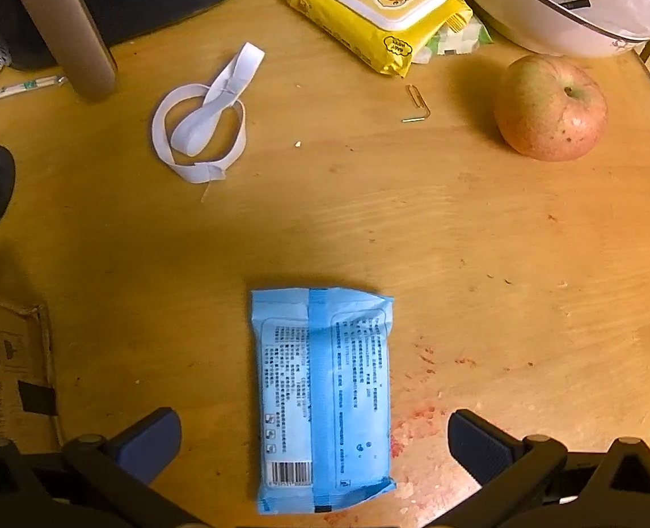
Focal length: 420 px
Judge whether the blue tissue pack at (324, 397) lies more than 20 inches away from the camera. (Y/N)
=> N
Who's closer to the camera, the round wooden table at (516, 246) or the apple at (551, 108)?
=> apple
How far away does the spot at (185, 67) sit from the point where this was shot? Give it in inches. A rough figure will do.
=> 11
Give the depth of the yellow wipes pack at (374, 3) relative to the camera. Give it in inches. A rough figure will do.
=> 10
